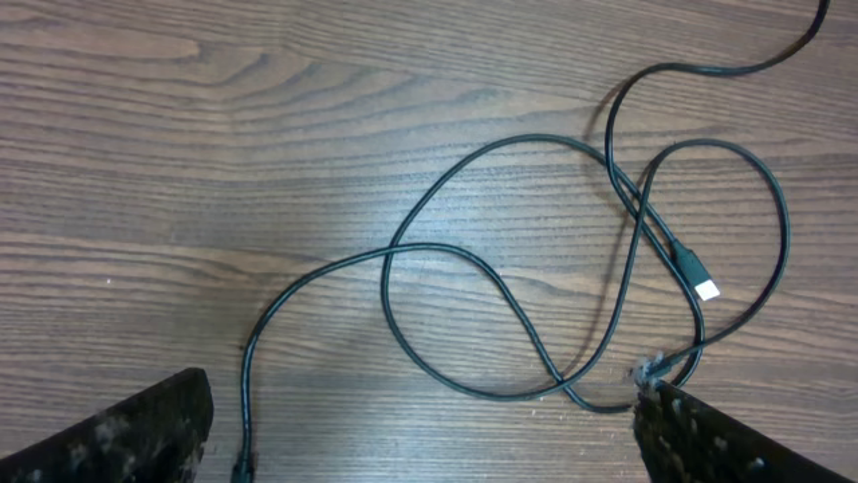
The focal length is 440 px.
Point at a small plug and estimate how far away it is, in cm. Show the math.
Position in the image: (687, 260)
Edges: (674, 240), (710, 298)
Size in pixels = √((710 - 674)² + (298 - 240)²) = 68 px
Physical size ≈ 4.8 cm
Depth = focal length × physical size / size in pixels = 440 × 4.8 / 68 = 31.1 cm
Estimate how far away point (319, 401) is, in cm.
26.4
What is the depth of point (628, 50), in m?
0.312
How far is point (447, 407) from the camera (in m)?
0.278
